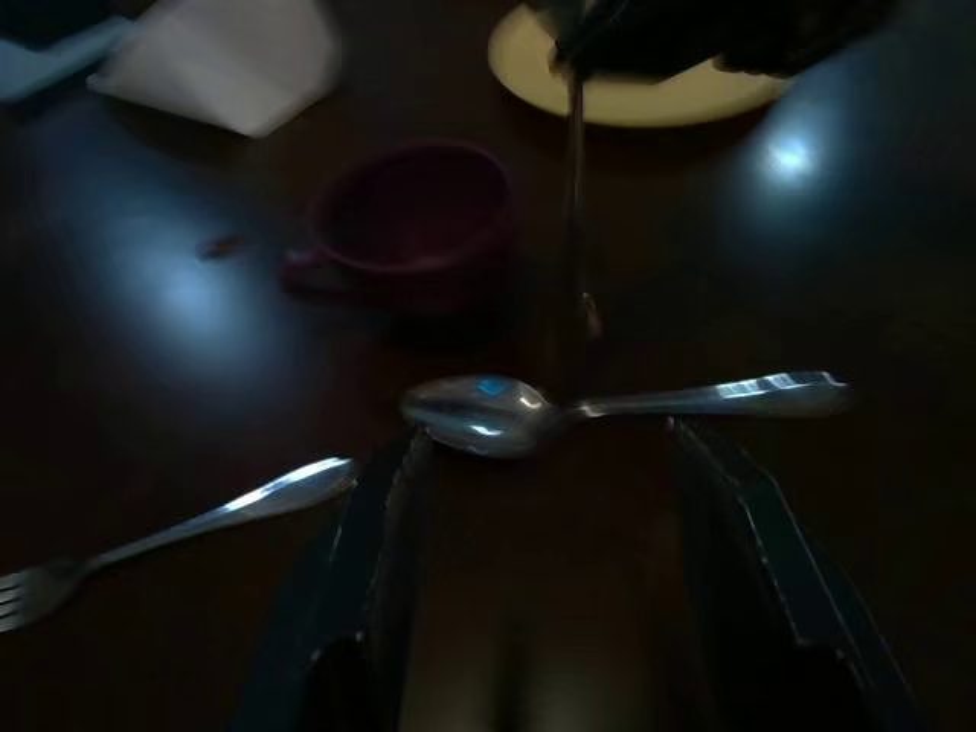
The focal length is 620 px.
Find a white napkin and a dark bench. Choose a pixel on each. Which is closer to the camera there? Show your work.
White napkin: at (229, 54), depth ≈ 43.5 cm
Dark bench: at (138, 307), depth ≈ 34.3 cm
Comparison: 34.3 < 43.5
Answer: dark bench
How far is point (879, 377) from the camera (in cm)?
25.6
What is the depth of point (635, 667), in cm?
19.9
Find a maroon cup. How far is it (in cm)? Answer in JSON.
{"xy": [412, 212], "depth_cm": 31.2}
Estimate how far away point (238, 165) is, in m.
0.421
